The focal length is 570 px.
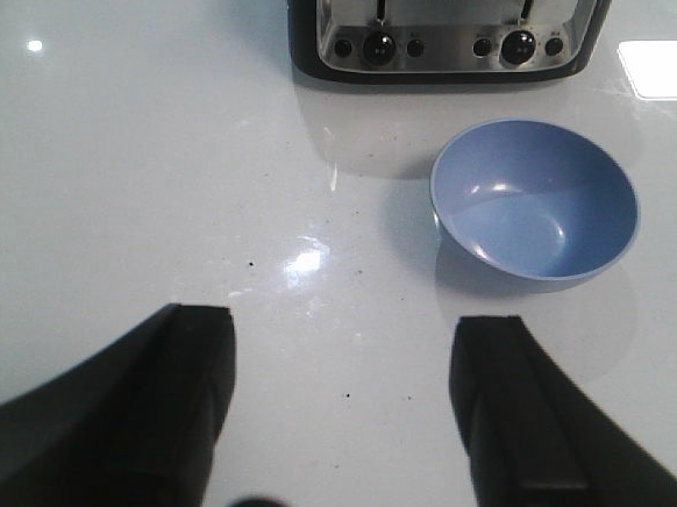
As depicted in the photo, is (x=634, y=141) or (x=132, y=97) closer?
(x=634, y=141)

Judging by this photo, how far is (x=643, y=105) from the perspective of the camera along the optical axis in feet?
1.618

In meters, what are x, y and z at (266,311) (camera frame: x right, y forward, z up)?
(-0.049, 0.392, -0.039)

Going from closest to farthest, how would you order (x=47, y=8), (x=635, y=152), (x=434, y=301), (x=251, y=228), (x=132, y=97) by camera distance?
(x=434, y=301)
(x=251, y=228)
(x=635, y=152)
(x=132, y=97)
(x=47, y=8)

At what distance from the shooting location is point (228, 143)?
475 millimetres

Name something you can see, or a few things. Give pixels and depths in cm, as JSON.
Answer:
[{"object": "blue bowl", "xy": [536, 201], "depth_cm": 42.8}]

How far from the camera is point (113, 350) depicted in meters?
0.094

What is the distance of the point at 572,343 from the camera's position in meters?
0.377

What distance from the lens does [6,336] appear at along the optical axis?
386 mm

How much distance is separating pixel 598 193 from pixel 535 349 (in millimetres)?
338

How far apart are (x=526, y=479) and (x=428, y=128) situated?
0.433 meters

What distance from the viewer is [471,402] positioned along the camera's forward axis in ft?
0.314

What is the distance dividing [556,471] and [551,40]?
46.2cm

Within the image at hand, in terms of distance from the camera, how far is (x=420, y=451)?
0.343 m

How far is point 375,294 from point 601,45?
35.1 centimetres

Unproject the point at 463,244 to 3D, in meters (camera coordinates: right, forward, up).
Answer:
(0.078, 0.355, 0.005)

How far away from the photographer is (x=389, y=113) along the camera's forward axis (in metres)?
0.491
